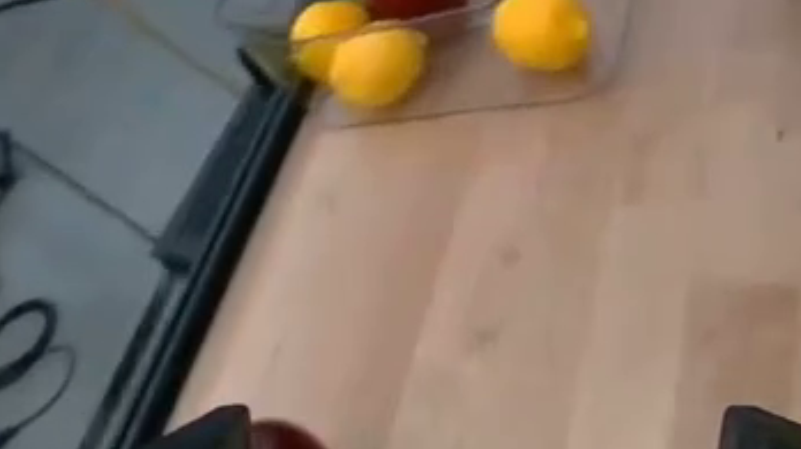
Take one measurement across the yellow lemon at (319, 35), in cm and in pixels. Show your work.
True size ≈ 5.4 cm
Edge pixels: (299, 65), (345, 1)
Size in the image = sqrt((345 - 299)^2 + (65 - 1)^2) = 79 px
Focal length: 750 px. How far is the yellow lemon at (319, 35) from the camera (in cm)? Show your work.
Distance = focal length * true size / size in the image = 750 * 5.4 / 79 = 51.3 cm
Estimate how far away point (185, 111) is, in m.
2.294
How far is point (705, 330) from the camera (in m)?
0.348
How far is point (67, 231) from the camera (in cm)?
226.3
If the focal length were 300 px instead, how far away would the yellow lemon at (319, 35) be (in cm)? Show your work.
Distance = focal length * true size / size in the image = 300 * 5.4 / 79 = 20.5 cm
